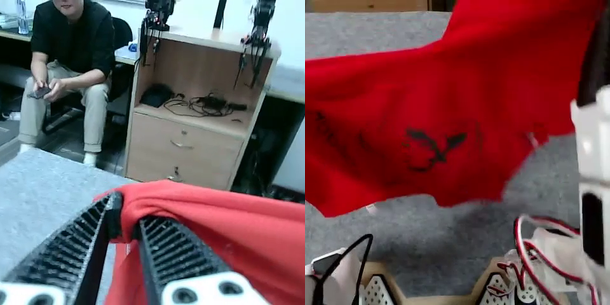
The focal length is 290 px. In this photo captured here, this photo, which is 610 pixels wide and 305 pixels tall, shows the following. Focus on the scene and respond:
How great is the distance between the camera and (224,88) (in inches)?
55.41

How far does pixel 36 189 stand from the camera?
64.2 centimetres

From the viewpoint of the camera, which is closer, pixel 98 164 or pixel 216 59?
pixel 216 59

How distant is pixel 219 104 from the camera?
1.45 meters

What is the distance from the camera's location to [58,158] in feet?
2.46

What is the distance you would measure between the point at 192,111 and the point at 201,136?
0.16m

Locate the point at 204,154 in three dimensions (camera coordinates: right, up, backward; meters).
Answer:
(0.237, -0.010, -1.338)

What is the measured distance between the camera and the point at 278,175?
1504mm

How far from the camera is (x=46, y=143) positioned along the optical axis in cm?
185.4

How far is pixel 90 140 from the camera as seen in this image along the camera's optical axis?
1576mm

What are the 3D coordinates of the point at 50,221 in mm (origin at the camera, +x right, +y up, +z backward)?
(-205, -137, -571)

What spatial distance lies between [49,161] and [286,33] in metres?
1.22

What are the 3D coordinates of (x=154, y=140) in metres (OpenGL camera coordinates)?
(0.011, 0.060, -1.388)

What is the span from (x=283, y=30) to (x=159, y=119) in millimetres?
700

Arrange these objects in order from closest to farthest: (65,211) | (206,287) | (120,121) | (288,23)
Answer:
1. (206,287)
2. (65,211)
3. (288,23)
4. (120,121)

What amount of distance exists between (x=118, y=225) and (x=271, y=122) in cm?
148.2

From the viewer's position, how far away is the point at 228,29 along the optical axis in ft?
4.54

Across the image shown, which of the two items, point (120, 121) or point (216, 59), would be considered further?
point (120, 121)

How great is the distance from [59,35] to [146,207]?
1.50m

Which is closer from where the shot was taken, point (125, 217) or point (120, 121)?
point (125, 217)

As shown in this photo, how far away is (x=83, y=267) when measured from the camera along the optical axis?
0.281 ft

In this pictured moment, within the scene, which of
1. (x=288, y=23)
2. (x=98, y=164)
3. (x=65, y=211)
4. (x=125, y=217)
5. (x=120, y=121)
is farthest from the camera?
(x=120, y=121)

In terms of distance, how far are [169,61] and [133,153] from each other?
0.49 metres
